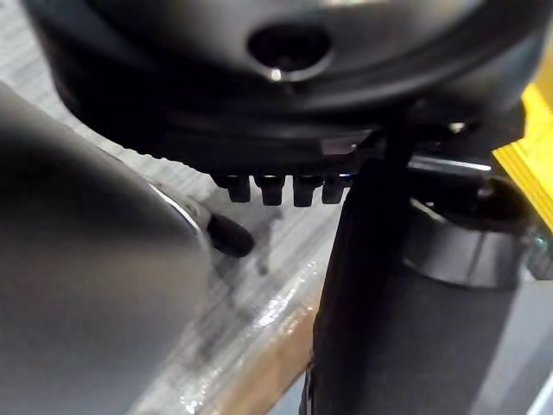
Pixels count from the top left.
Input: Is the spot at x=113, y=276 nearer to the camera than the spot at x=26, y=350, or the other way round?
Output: The spot at x=26, y=350
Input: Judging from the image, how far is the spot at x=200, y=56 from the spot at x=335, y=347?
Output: About 0.066 m
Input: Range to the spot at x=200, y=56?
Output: About 0.043 m
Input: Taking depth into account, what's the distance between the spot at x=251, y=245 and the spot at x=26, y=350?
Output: About 0.491 m
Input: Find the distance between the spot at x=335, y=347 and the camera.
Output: About 0.062 m
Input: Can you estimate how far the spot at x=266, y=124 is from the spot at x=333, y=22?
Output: About 0.020 m
